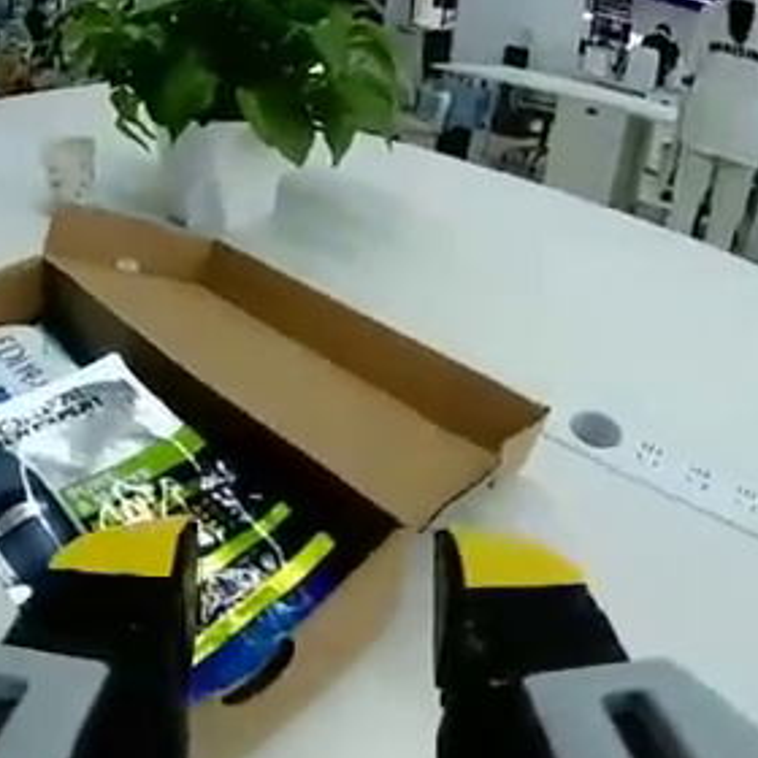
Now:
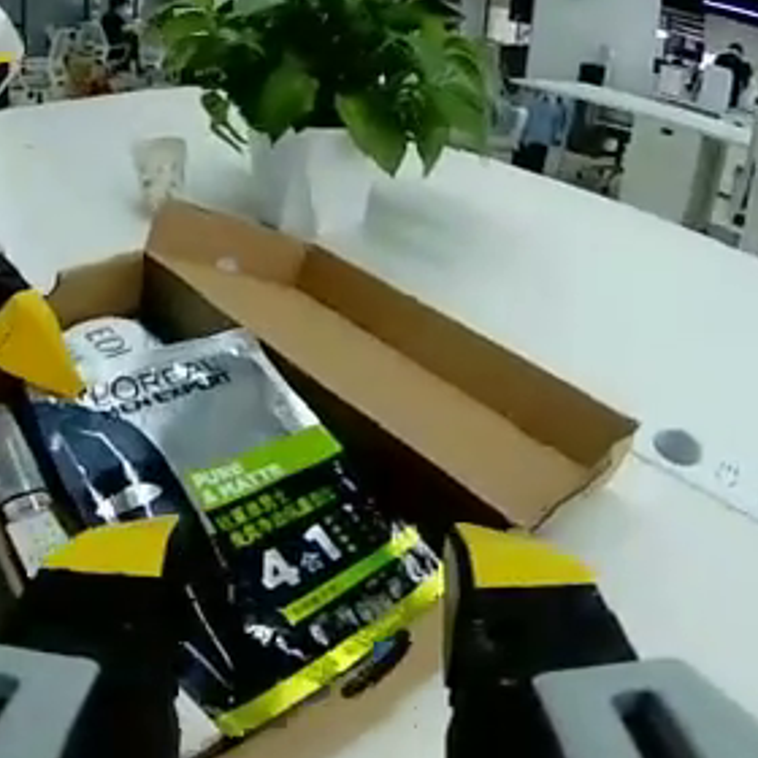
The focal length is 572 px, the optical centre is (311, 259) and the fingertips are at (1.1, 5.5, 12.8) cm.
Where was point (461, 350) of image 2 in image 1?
[368, 343]
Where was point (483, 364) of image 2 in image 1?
[390, 356]
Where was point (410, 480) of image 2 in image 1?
[298, 478]
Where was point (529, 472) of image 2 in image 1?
[431, 462]
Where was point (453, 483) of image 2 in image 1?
[335, 478]
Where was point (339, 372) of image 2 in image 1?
[234, 374]
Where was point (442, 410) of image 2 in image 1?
[346, 404]
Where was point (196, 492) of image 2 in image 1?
[72, 505]
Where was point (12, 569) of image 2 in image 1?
out of view
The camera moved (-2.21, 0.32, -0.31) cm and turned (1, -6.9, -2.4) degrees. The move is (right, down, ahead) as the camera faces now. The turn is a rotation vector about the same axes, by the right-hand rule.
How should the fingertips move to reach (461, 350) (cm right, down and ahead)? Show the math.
In image 1: (368, 343)
Lens distortion: too large to triangulate
Estimated depth ≈ 36.9 cm
Right of the camera ≈ 10.0 cm
Down from the camera ≈ 6.1 cm
Offset = (right, down, depth) - fingertips = (10.0, 6.1, 36.9) - (1.1, 5.5, 12.8) = (8.9, 0.6, 24.1) cm
Between the fingers? no
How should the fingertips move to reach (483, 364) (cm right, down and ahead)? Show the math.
In image 1: (390, 356)
Lens distortion: too large to triangulate
Estimated depth ≈ 35.7 cm
Right of the camera ≈ 11.2 cm
Down from the camera ≈ 6.8 cm
Offset = (right, down, depth) - fingertips = (11.2, 6.8, 35.7) - (1.1, 5.5, 12.8) = (10.1, 1.3, 22.9) cm
Between the fingers? no
